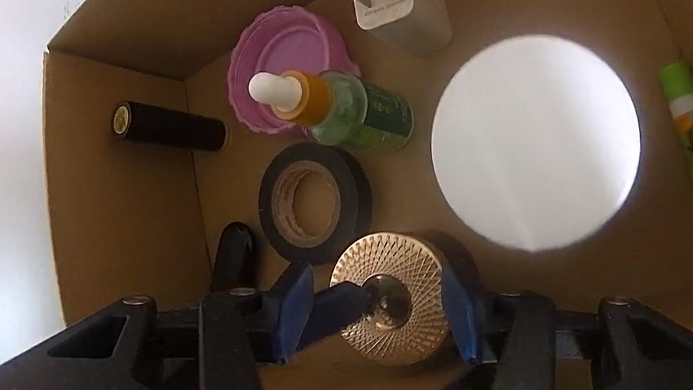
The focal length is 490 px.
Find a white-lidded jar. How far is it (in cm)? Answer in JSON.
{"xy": [535, 141], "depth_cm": 10.6}
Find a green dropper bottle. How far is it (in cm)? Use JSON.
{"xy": [343, 105], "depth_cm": 18.6}
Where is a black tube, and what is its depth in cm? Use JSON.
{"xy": [168, 125], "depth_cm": 25.2}
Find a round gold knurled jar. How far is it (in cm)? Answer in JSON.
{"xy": [390, 297], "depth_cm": 17.2}
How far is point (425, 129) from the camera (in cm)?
23.2
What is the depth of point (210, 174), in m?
0.30
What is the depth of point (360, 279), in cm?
17.9
